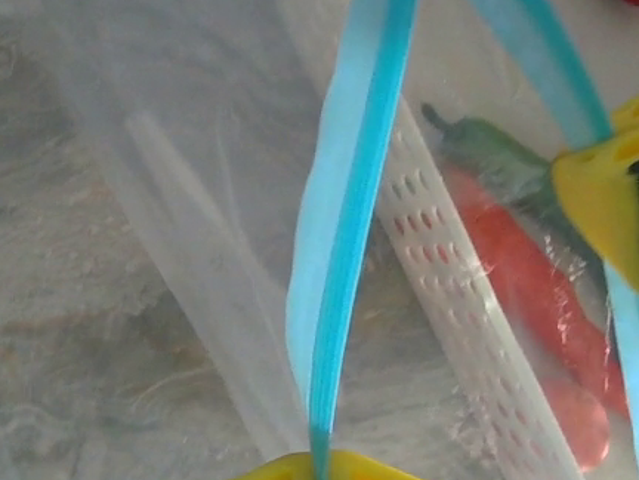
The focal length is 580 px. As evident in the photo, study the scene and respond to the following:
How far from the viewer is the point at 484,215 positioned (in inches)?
10.53

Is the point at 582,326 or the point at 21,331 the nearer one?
the point at 21,331

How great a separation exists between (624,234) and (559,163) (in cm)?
3.0

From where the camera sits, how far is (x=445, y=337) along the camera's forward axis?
0.268 meters

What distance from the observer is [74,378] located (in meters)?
0.238

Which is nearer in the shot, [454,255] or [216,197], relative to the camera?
[454,255]

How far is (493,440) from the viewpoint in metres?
0.272

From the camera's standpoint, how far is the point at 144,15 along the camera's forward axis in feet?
0.843

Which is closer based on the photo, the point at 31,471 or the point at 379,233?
the point at 31,471

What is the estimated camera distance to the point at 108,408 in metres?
0.240

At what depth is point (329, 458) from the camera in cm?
8.2

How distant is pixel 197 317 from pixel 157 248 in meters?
0.035

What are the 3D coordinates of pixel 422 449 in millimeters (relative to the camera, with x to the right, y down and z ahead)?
(49, 100, 274)

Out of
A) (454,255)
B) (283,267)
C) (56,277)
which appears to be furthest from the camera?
(283,267)

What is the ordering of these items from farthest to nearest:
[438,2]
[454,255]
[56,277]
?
[438,2] → [56,277] → [454,255]

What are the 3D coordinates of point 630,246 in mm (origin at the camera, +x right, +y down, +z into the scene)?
(73, 2, 136)

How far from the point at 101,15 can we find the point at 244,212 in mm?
105

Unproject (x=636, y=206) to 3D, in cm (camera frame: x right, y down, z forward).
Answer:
(7.0, -0.7, 13.0)

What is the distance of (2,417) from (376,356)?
6.40 inches

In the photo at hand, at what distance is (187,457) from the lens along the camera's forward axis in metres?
0.247

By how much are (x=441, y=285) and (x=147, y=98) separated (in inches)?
5.91

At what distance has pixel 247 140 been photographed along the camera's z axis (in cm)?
26.4

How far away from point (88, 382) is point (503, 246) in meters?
0.192
